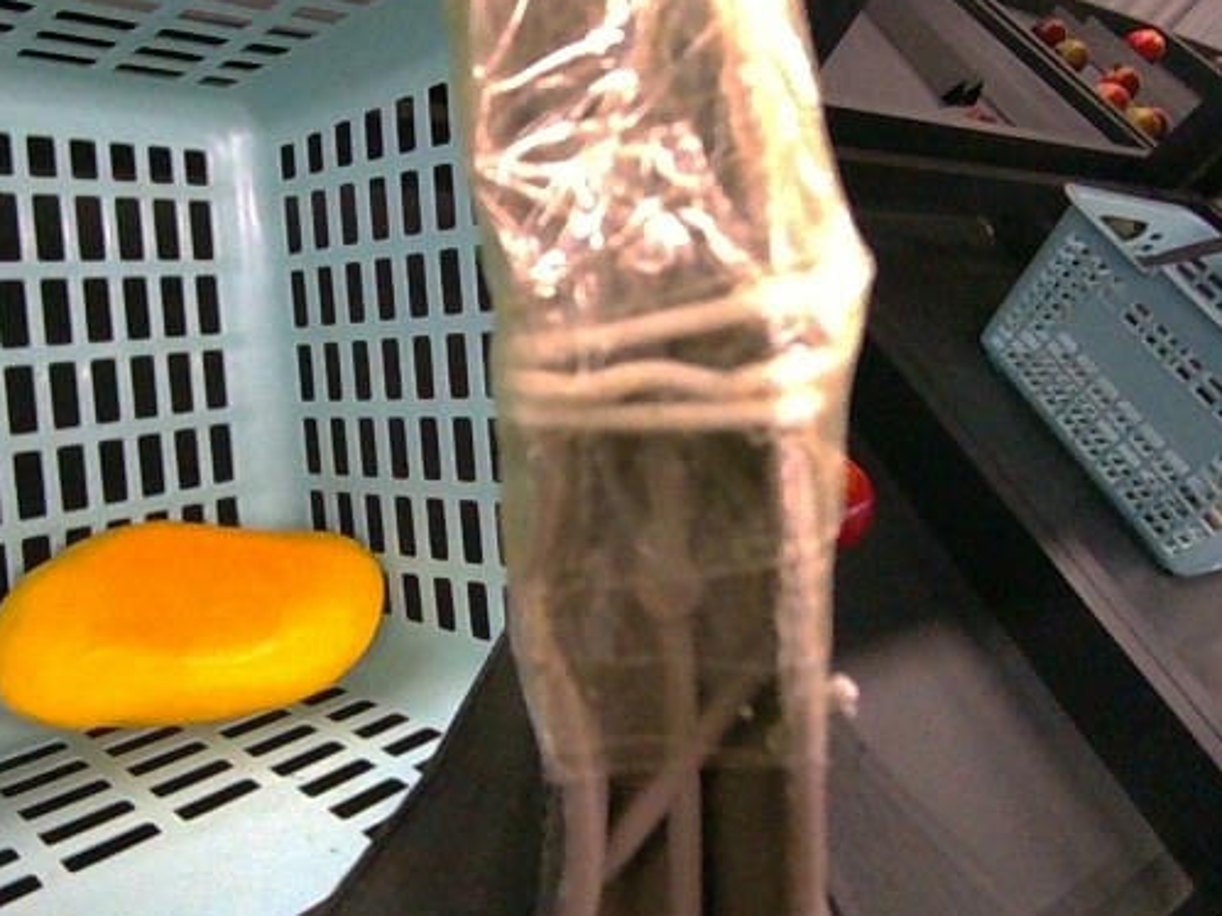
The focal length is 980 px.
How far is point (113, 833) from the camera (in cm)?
24.8
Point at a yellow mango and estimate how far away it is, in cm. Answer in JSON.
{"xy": [160, 620], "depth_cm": 28.8}
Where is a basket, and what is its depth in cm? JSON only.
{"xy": [111, 238], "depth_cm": 32.4}
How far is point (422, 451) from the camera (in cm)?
31.7
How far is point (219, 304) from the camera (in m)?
0.348
